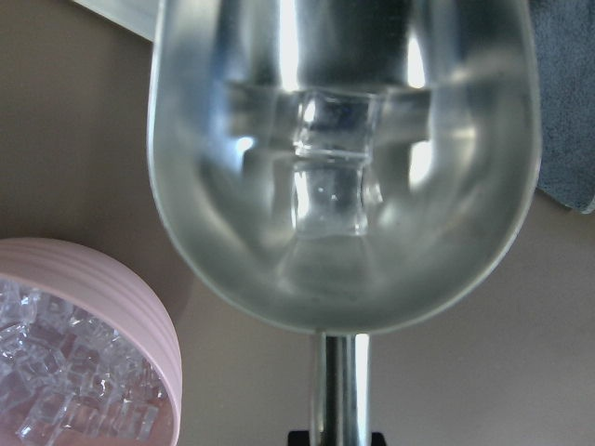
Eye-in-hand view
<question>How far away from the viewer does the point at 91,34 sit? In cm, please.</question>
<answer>Approximately 25.0 centimeters.</answer>
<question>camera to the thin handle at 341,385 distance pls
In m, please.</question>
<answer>Maybe 0.116 meters.</answer>
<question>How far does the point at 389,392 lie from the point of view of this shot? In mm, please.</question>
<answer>That's 384 millimeters.</answer>
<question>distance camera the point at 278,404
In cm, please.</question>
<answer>Close to 39.3 centimeters.</answer>
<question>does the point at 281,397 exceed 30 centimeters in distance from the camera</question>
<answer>yes</answer>
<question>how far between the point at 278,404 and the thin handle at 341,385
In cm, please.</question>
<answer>Just about 30.5 centimeters.</answer>
